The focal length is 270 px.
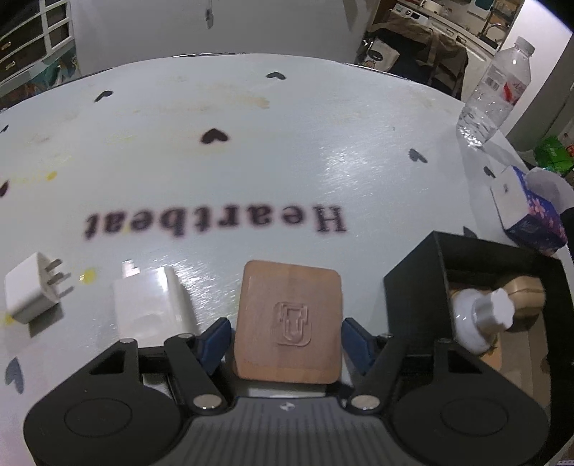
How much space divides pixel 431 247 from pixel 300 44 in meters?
0.983

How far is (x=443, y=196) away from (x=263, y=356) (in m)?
0.244

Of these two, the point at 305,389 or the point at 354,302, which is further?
the point at 354,302

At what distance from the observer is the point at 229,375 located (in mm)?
146

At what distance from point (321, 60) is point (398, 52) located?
63.7 centimetres

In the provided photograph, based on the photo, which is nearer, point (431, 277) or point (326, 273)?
point (431, 277)

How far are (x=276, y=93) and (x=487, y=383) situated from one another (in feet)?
1.119

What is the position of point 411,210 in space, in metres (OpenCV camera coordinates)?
(0.116, -0.047, 0.227)

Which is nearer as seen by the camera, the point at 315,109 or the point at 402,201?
the point at 402,201

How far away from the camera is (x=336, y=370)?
0.130 m

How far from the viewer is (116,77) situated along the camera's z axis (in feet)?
0.915

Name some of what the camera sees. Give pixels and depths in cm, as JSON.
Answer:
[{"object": "white table", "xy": [251, 143], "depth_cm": 23.4}, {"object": "square wooden coaster", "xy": [288, 323], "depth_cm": 13.7}, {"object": "open black box", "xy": [413, 276], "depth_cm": 15.0}]

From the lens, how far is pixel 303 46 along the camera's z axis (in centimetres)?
74.2

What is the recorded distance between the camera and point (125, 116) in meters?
0.235

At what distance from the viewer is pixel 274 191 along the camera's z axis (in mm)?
211

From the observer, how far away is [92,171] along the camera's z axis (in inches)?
7.71

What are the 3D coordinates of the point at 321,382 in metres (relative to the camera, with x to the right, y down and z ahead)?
(0.018, 0.062, 0.126)

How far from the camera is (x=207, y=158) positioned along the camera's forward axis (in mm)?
218
